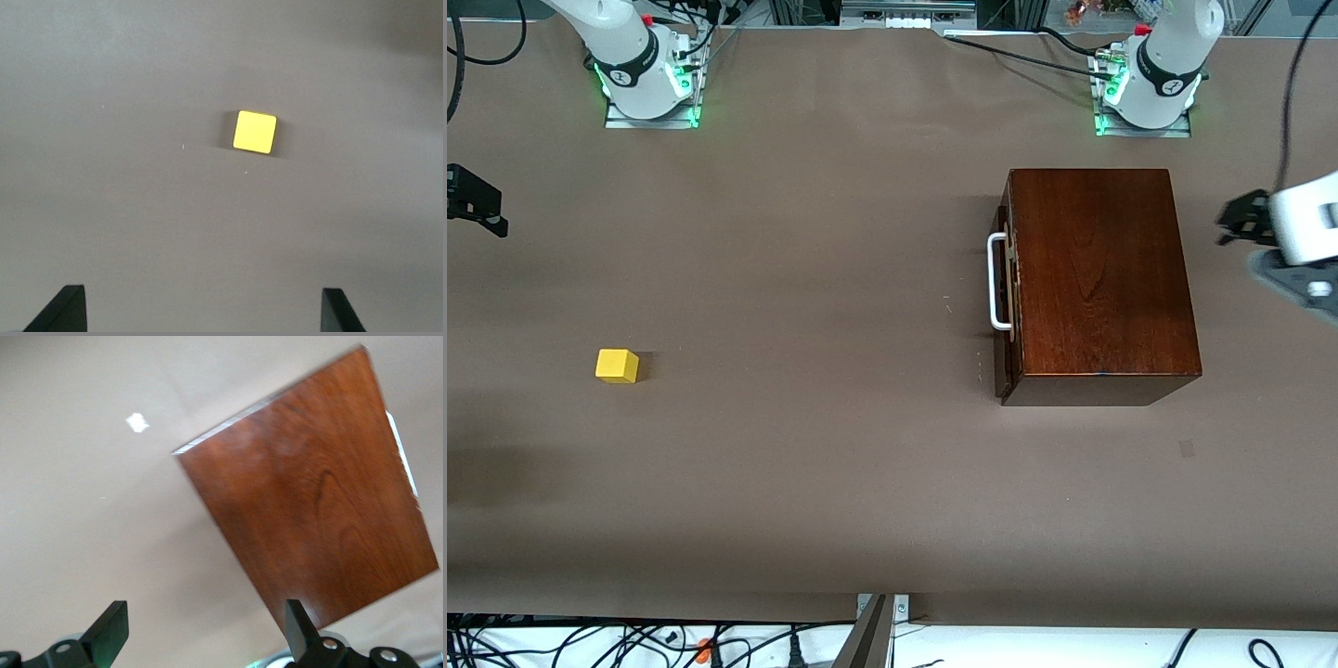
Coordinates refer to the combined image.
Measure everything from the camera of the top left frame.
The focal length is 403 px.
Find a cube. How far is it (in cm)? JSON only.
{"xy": [255, 133], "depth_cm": 53.6}
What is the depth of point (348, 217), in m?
0.59
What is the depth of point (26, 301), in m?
0.63
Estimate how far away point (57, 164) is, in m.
0.60
